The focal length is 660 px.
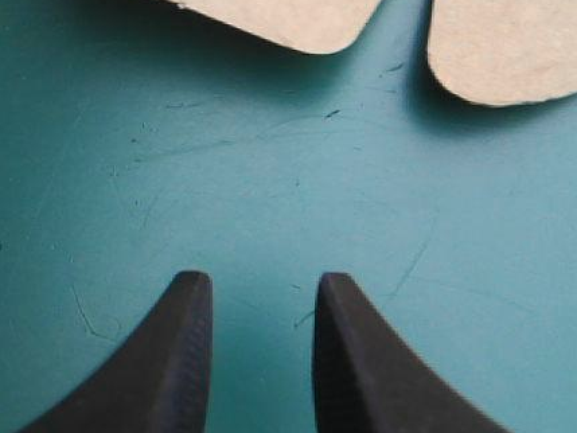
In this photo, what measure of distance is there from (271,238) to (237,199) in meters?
0.019

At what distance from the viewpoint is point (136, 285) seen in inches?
9.52

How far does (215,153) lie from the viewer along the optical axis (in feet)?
0.816

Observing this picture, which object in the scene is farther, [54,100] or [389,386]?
[54,100]

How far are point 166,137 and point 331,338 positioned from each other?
161 millimetres

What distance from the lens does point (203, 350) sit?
11.0 centimetres

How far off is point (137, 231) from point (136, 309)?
28 millimetres

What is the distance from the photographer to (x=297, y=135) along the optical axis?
0.251 meters

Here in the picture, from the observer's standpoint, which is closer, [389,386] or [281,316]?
[389,386]

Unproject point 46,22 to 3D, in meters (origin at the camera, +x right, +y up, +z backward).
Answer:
(-0.095, 0.076, -0.251)

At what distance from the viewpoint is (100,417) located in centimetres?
7.5

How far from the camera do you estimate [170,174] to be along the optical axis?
0.811 ft

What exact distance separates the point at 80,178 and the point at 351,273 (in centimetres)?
10.6

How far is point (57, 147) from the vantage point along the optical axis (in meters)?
0.246

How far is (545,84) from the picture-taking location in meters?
0.234

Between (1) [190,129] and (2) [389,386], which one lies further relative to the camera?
(1) [190,129]

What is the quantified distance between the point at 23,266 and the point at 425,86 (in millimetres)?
164

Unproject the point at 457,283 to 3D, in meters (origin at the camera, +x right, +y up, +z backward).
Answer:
(0.060, -0.023, -0.246)

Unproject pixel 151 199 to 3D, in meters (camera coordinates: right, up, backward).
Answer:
(-0.051, 0.006, -0.246)

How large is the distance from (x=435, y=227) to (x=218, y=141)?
0.283 ft

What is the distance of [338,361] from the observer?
99mm
